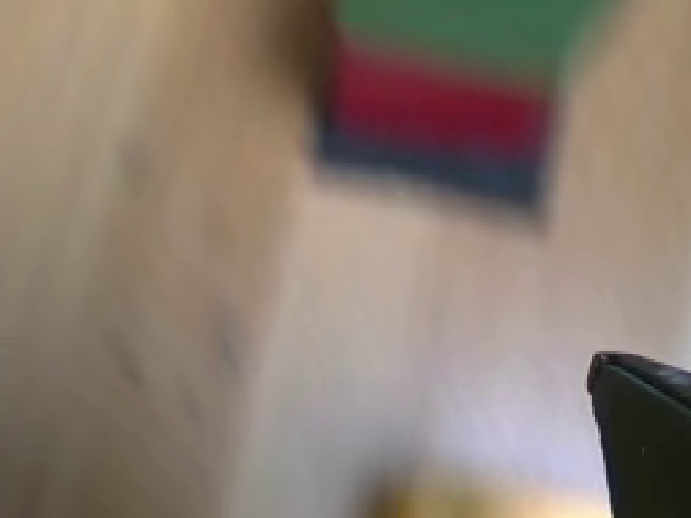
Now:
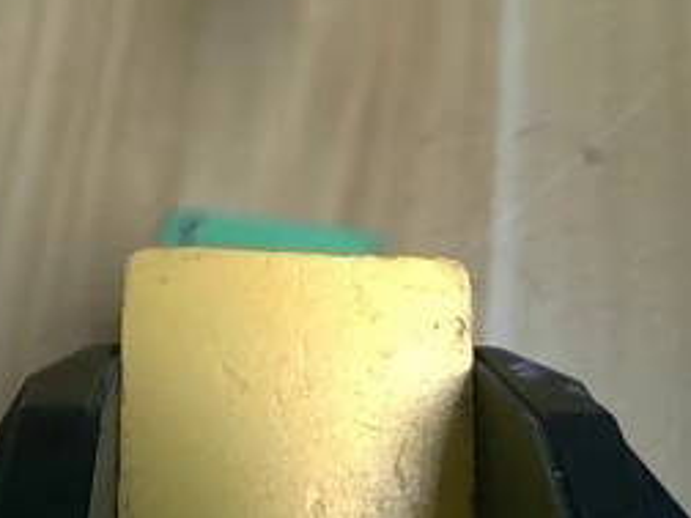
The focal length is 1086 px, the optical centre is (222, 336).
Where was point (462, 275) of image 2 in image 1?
moved
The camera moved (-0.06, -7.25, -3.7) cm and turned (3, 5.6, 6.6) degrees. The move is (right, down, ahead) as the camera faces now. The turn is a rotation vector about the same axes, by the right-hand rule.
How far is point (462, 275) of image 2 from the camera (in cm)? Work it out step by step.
Same point in image 1: it moved, so can't triangulate
Depth by eye ≈ 12.0 cm
